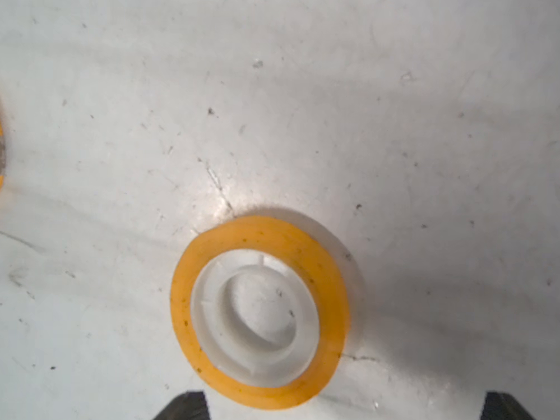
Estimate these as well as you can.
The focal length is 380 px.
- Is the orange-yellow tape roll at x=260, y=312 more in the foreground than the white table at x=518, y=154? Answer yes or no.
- no
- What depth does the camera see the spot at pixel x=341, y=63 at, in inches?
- That's 3.7 inches.
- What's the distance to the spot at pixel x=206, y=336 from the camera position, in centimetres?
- Somewhere near 12.1 centimetres.
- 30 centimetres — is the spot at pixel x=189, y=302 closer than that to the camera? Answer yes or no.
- yes
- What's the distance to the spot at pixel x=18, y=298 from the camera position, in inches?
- The spot at pixel x=18, y=298 sits about 6.2 inches away.
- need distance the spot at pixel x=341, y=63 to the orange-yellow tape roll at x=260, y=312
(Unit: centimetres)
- It comes to 7.1 centimetres.
